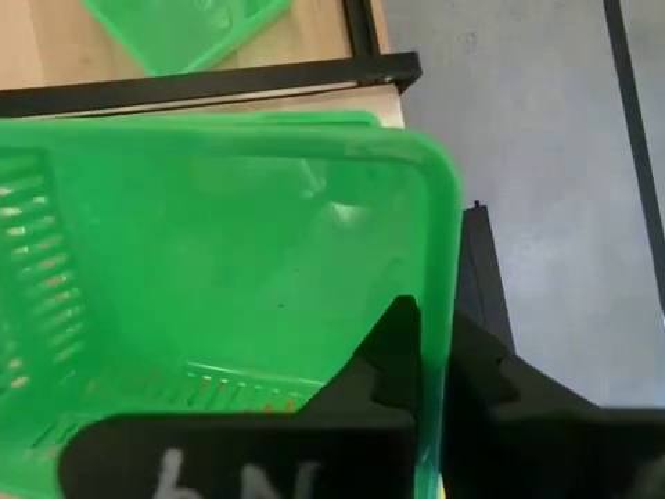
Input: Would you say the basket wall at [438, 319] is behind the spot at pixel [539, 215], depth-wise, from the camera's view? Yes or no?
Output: no
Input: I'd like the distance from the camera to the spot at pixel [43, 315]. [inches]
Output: roughly 7.0 in
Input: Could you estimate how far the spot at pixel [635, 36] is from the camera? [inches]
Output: roughly 57.4 in
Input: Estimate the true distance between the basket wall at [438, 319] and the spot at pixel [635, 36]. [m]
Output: roughly 1.886 m
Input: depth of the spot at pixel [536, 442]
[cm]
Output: roughly 4.2 cm
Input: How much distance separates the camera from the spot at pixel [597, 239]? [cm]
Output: roughly 142.9 cm
